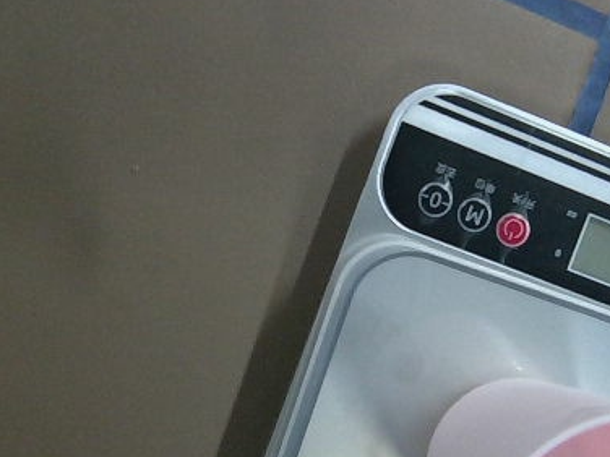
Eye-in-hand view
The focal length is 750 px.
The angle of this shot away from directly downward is 3 degrees.
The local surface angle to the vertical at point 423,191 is 89 degrees.
